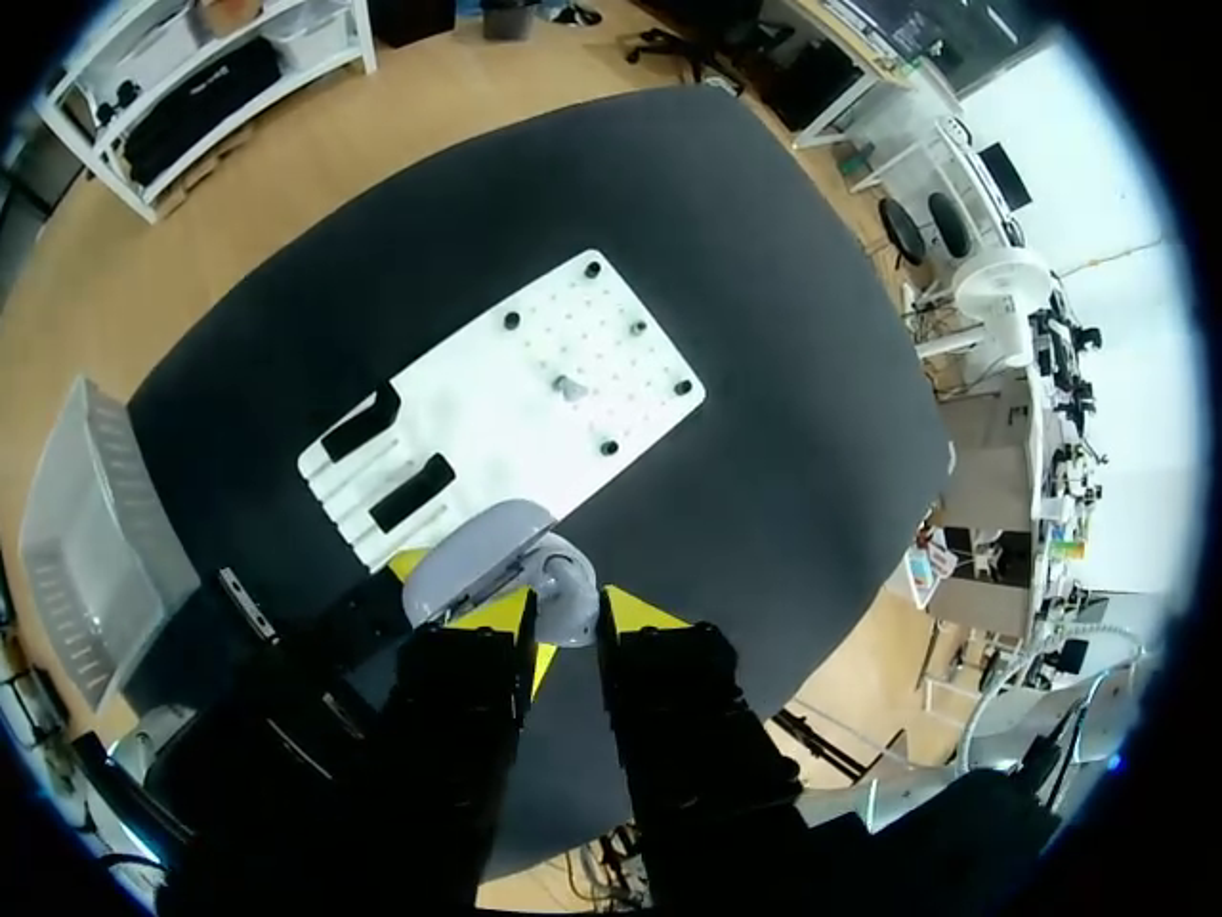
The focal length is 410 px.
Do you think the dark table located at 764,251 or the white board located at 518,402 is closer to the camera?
the white board

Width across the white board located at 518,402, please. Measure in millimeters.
159 millimeters

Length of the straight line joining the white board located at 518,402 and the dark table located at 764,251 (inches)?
12.1 inches

